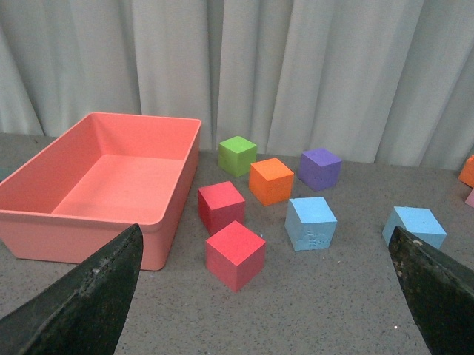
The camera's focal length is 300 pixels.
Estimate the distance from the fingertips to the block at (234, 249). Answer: 296 mm
